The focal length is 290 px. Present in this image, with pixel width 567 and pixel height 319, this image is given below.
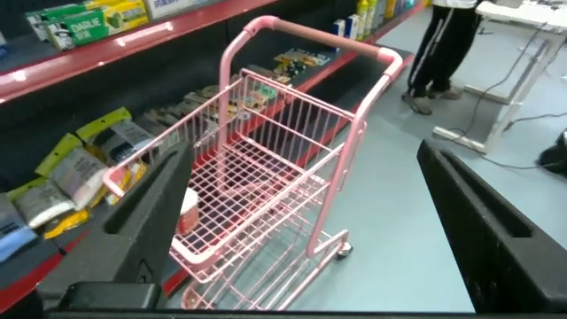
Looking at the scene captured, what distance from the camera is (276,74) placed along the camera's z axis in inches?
51.90

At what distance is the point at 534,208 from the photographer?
4.589 feet

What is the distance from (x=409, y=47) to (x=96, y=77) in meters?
2.603

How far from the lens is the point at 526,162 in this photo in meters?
1.611

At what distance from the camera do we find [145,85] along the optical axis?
1003 mm

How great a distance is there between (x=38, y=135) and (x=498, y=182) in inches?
77.12

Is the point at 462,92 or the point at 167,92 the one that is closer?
the point at 167,92

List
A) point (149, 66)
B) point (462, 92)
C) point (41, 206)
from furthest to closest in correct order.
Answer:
point (462, 92)
point (149, 66)
point (41, 206)

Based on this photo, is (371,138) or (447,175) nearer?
(447,175)

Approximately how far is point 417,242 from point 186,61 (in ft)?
3.958

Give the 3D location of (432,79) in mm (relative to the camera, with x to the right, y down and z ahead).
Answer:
(992, -546, 1907)

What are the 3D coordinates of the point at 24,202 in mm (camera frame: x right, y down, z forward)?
(-671, 105, 748)

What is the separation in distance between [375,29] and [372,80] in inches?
16.77

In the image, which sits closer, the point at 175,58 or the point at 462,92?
the point at 175,58

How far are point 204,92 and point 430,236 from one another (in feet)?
3.744

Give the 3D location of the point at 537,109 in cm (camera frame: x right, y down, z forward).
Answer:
(175.4, -36.4, 198.2)

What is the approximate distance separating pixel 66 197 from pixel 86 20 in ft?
1.570

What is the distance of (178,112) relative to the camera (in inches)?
40.78

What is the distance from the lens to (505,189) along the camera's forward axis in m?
1.480

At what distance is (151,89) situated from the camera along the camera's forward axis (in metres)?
1.026

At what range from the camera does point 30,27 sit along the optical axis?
62.7 cm

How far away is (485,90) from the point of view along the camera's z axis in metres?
2.108

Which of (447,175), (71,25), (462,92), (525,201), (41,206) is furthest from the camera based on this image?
(462,92)
